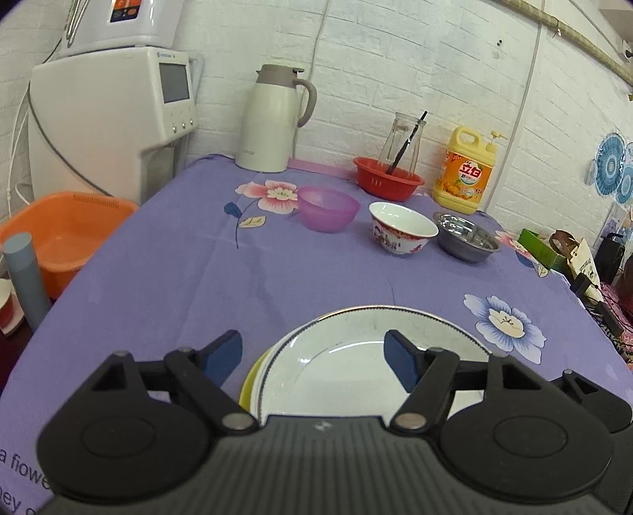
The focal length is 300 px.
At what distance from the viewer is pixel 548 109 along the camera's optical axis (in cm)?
70.9

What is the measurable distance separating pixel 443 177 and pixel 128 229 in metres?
0.754

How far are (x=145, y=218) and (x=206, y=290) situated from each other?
184 millimetres

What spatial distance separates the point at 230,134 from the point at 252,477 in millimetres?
826

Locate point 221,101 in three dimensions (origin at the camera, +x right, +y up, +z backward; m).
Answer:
(-0.283, 0.434, -0.671)

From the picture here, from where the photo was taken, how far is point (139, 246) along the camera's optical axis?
0.306 m

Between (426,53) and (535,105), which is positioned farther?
(535,105)

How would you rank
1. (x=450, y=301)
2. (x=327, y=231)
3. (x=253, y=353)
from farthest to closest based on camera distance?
(x=327, y=231), (x=450, y=301), (x=253, y=353)

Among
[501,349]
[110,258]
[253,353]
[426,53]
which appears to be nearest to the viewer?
[253,353]

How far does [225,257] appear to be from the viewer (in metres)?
0.333

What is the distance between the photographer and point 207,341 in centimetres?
22.7

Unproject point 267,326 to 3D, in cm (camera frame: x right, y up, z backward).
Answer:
(-5.4, -5.7, -26.1)

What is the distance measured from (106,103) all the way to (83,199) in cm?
23.4

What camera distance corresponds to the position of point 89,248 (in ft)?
1.718

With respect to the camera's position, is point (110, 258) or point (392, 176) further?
point (392, 176)

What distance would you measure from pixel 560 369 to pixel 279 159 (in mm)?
690

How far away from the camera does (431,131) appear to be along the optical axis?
76.6 cm

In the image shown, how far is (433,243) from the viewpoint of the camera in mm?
525

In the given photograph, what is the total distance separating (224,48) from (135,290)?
68.6 cm

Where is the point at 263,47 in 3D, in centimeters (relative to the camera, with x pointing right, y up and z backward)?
(-16.6, 55.9, -60.5)

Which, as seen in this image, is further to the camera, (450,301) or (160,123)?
(160,123)

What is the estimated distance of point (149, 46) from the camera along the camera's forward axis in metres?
0.417

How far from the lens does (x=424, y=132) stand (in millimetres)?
768
